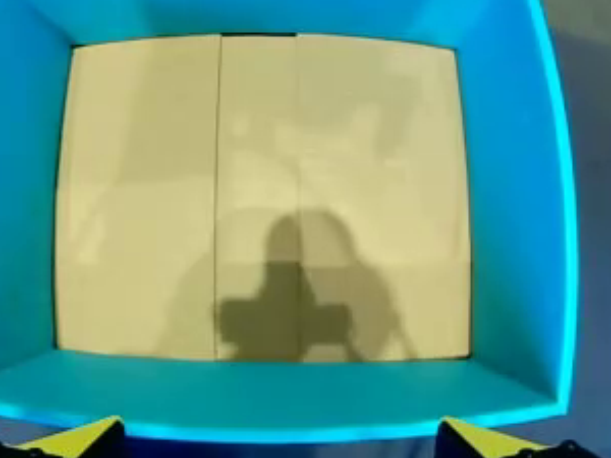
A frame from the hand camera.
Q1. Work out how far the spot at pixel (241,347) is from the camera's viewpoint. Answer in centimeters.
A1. 32.9 centimetres, roughly.

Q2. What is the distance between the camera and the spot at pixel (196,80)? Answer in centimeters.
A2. The camera is 34.5 centimetres from the spot at pixel (196,80).

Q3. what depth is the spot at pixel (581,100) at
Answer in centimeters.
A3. 37.4 centimetres.

